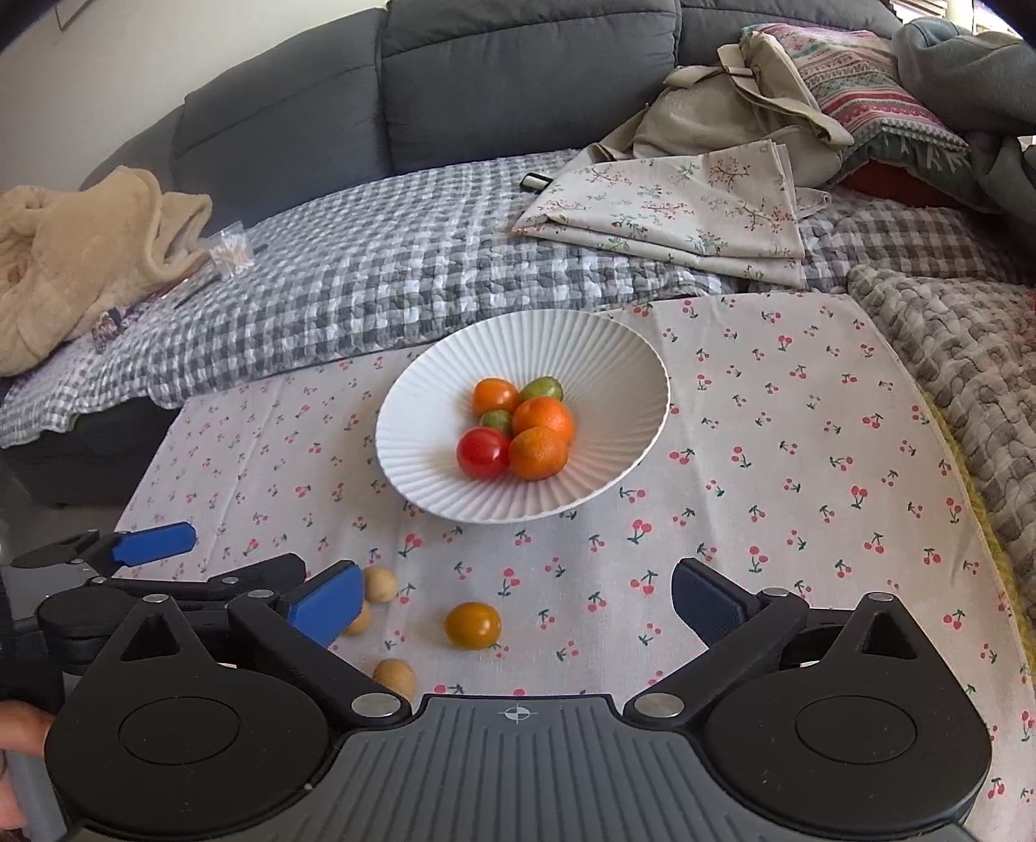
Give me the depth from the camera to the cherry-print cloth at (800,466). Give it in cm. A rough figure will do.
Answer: 30
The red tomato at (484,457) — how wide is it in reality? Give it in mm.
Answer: 36
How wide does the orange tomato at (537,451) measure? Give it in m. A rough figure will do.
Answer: 0.04
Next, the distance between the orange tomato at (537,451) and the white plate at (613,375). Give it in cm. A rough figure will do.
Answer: 11
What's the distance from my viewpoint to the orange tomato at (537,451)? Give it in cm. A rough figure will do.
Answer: 30
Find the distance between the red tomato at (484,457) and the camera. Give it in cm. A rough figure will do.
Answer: 32
